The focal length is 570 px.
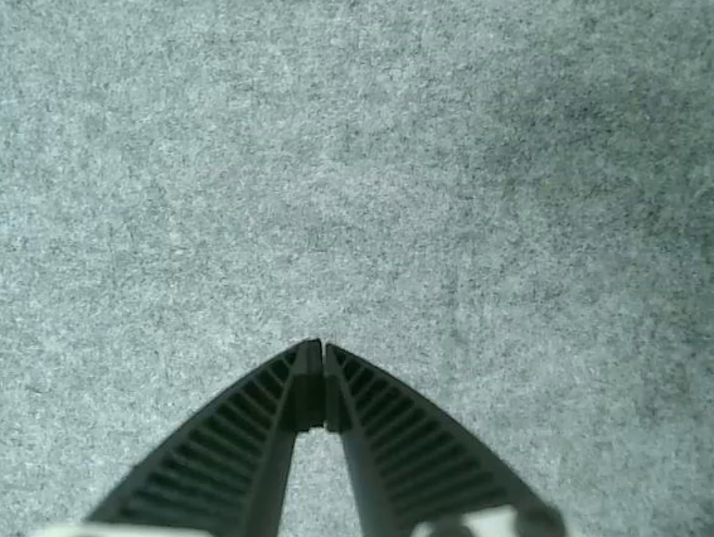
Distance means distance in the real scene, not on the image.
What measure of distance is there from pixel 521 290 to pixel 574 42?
11.0 centimetres

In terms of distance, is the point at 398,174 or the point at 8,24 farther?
the point at 8,24

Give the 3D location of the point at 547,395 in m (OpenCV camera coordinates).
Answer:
(0.085, 0.057, 0.256)

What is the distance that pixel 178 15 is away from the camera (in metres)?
0.275

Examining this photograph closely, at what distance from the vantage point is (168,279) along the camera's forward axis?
284mm

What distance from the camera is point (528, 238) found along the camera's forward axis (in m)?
0.253

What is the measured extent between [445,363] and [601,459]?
79mm

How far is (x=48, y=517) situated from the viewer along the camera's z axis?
0.305 meters

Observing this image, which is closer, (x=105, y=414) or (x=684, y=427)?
(x=684, y=427)

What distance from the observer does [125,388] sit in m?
0.293

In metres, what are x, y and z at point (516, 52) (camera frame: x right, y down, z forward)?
(0.070, -0.095, 0.248)

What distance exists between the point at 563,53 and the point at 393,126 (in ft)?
0.259

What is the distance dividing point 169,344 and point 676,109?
0.256 meters

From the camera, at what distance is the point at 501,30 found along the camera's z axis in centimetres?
24.8

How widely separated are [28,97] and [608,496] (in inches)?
13.37

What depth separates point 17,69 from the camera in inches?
11.50

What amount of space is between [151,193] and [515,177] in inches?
6.90

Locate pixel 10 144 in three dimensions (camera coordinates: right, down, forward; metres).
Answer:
(-0.180, -0.064, 0.295)

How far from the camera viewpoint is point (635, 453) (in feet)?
0.824

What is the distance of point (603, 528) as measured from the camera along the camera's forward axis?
0.255 metres
